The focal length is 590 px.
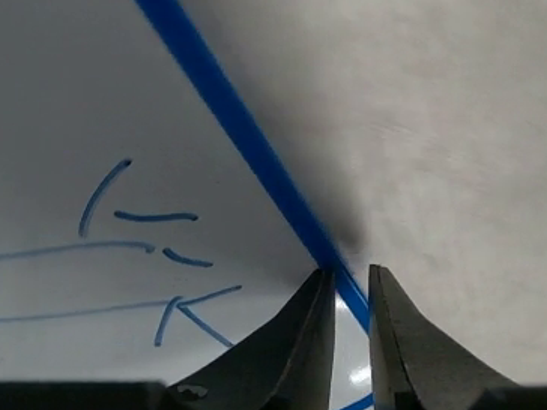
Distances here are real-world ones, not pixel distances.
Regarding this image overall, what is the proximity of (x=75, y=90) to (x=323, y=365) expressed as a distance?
7.0cm

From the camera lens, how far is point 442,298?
17.6 cm

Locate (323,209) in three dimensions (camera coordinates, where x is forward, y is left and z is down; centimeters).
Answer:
(14.1, -1.2, 0.1)

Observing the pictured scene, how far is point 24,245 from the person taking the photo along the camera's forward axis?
0.131 metres

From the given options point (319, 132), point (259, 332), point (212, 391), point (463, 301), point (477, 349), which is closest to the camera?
point (212, 391)

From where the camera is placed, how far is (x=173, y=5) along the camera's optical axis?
4.06 inches

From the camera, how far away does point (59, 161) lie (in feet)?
0.393

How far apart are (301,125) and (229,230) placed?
32 millimetres

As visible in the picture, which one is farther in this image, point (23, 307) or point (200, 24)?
point (23, 307)

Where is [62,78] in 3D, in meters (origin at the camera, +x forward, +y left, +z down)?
(0.109, 0.036, -0.022)

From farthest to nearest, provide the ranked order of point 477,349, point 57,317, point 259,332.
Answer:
point 477,349, point 57,317, point 259,332

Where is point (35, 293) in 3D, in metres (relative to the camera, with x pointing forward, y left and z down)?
(0.141, 0.053, 0.020)

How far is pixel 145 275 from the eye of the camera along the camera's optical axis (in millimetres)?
144

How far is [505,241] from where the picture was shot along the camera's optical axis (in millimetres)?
164

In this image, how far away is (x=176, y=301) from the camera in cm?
15.3

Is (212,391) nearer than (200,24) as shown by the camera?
Yes

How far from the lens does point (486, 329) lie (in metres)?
0.193

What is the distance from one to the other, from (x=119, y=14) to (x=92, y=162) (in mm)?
31

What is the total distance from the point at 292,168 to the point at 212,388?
6.5 cm

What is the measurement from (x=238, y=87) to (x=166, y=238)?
0.041 metres

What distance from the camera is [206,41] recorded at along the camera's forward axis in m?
0.108

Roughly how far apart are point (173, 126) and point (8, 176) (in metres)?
0.032

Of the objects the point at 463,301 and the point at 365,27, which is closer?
the point at 365,27
